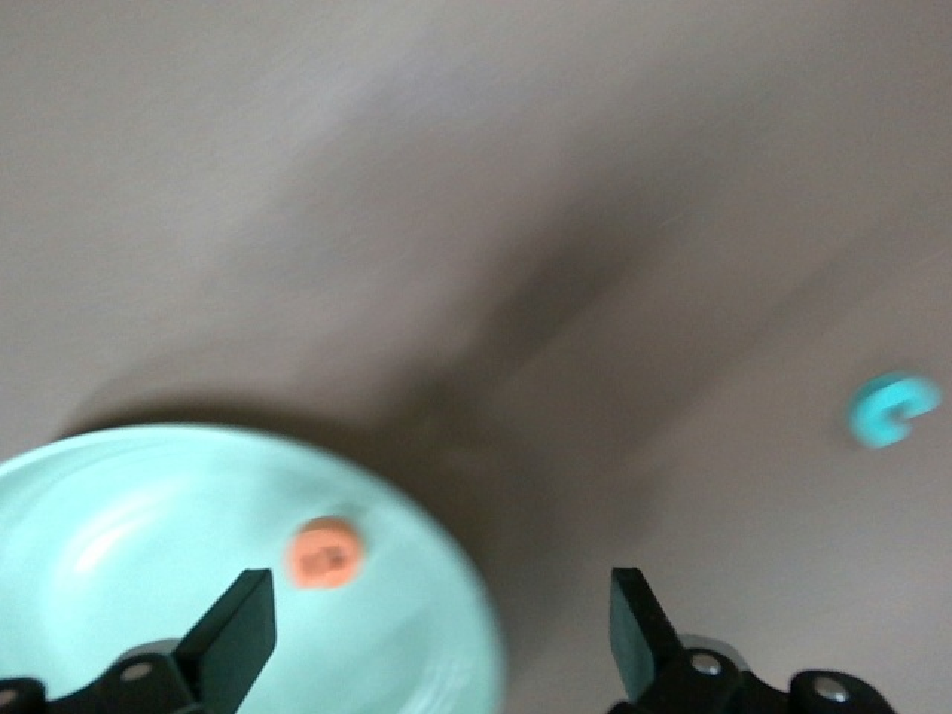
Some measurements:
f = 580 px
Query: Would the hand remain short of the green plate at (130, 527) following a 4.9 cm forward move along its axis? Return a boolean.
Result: False
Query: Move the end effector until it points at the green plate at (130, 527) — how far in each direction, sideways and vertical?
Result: Left: 11.0 cm, then up: 0.3 cm
